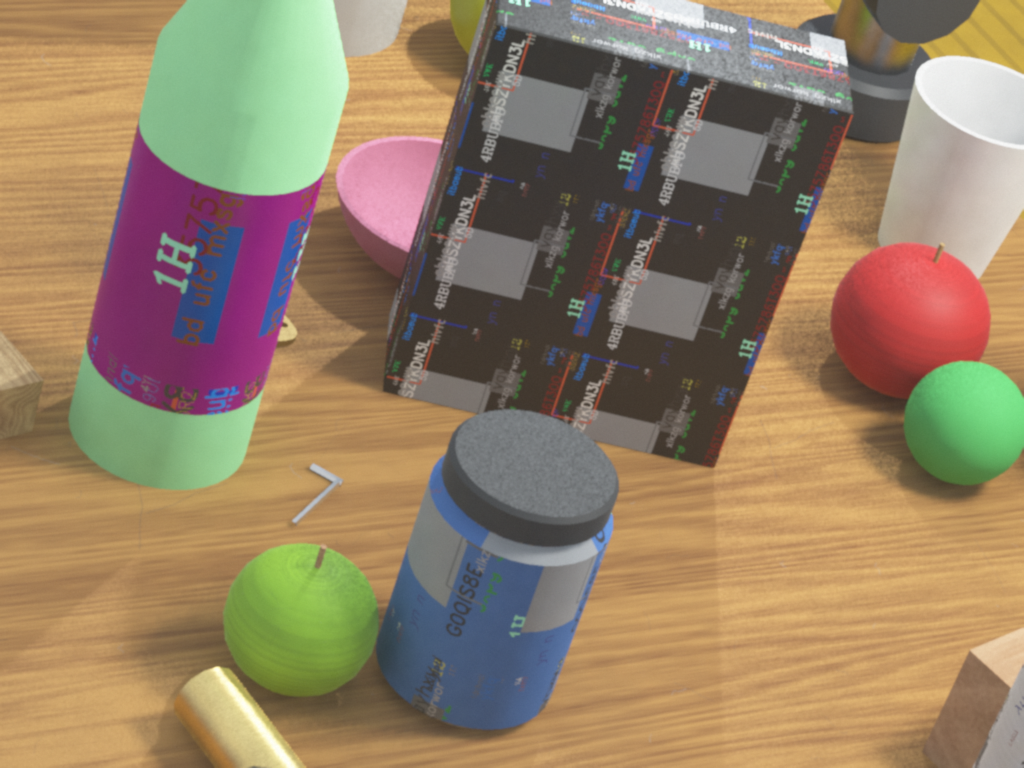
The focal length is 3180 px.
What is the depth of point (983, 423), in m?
1.431
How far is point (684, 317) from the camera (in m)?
1.378
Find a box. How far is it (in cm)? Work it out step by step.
Location: (616, 217)
Edges: (436, 162), (791, 270)
Span in pixels = sqrt((791 - 436)^2 + (270 - 162)^2) = 371 px
Real span ≈ 16.1 cm
Distance from the camera = focal length * real span / span in pixels = 3180 * 16.1 / 371 = 138.0 cm
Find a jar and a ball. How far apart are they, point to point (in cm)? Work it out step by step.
Jar: at (498, 569), depth ≈ 119.0 cm
Ball: at (965, 423), depth ≈ 143.1 cm
Offset in the image plane ≈ 21.5 cm
Depth offset = 143.1 - 119.0 = 24.1 cm
Distance = sqrt(offset in the image plane^2 + depth offset^2) = sqrt(21.5^2 + 24.1^2) = 32.3 cm
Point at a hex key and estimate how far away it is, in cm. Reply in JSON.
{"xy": [322, 496], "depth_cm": 133.1}
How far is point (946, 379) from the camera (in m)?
1.442
